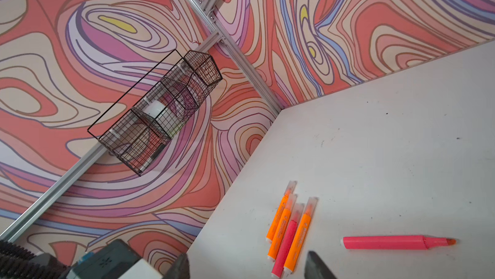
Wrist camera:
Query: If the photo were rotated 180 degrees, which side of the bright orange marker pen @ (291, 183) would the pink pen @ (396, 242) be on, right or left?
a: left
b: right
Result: a
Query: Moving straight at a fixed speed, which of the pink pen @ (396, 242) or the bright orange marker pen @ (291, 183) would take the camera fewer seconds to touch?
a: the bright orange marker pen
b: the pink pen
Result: b
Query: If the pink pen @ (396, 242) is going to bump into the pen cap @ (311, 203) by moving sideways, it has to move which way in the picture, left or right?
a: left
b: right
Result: a
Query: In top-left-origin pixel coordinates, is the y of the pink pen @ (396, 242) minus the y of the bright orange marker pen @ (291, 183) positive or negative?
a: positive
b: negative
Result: a
